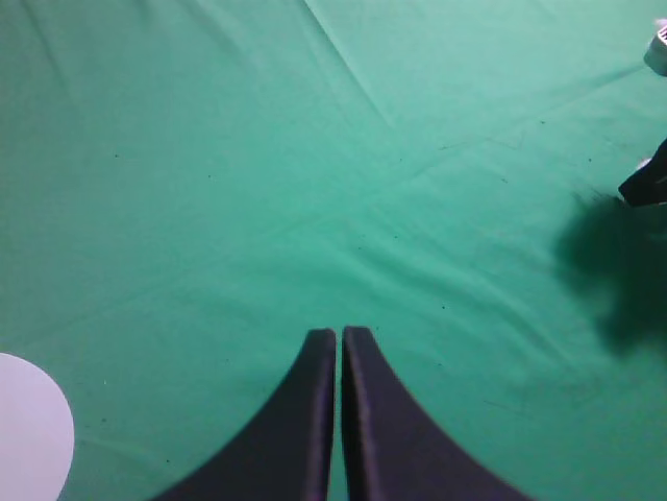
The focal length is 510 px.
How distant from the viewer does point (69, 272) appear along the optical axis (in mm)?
343

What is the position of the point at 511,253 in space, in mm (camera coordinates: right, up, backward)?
(140, -16, -405)

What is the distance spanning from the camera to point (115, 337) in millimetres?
332

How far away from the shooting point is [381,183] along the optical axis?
41.2cm

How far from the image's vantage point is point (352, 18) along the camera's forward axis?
480 millimetres

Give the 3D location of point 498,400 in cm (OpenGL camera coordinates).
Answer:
(11.4, -11.5, -35.6)

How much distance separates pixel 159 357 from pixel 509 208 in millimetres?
289

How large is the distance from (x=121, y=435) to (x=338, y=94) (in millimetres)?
303

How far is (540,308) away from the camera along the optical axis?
15.34 inches

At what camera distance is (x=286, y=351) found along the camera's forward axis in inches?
13.61

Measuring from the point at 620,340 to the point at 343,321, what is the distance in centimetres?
21.2

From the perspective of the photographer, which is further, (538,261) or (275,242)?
(538,261)

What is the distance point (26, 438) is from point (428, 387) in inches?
9.77

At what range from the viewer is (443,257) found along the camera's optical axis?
1.293ft

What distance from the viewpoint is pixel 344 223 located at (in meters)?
0.391

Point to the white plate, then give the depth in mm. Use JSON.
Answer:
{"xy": [26, 438], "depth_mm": 298}

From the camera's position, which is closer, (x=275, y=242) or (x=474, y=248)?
(x=275, y=242)

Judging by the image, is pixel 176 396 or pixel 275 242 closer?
pixel 176 396
